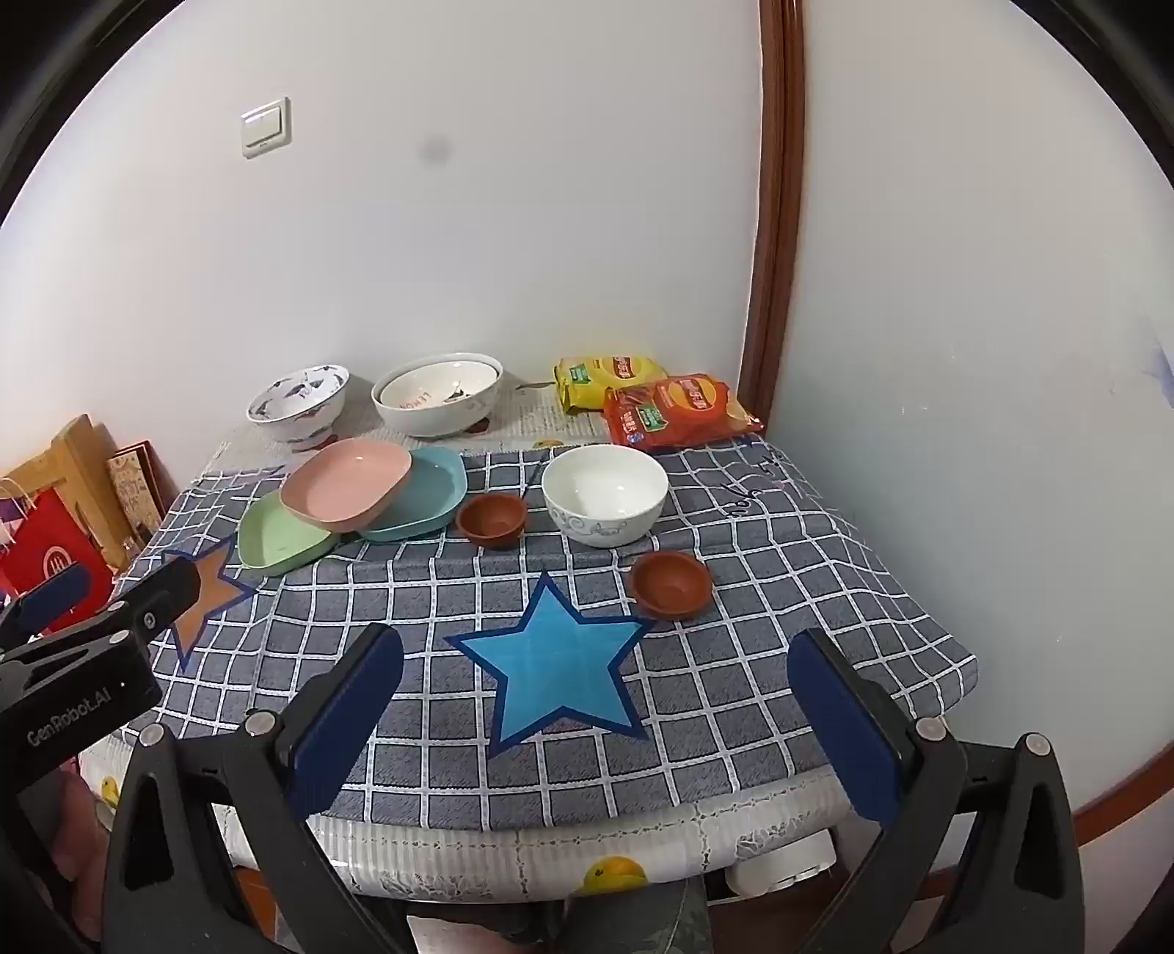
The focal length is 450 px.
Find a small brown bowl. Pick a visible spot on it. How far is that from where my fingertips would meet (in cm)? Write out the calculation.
Where the fingertips would meet: at (599, 625), depth ≈ 12.9 cm
Small brown bowl: at (491, 521), depth ≈ 45.8 cm
Ahead = object depth - fingertip depth = 45.8 - 12.9 = 32.9 cm
Right of the fingertips ≈ -10.9 cm
Down from the fingertips ≈ -1.5 cm
Total distance = sqrt(ahead^2 + right^2 + down^2) = sqrt(32.9^2 + (-10.9)^2 + (-1.5)^2) = 34.7 cm
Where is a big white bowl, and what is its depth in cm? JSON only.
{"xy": [287, 419], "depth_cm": 51.6}
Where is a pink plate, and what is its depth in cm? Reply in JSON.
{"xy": [348, 481], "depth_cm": 46.6}
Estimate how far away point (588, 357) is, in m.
0.68
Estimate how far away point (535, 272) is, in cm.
64.1
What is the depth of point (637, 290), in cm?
68.6
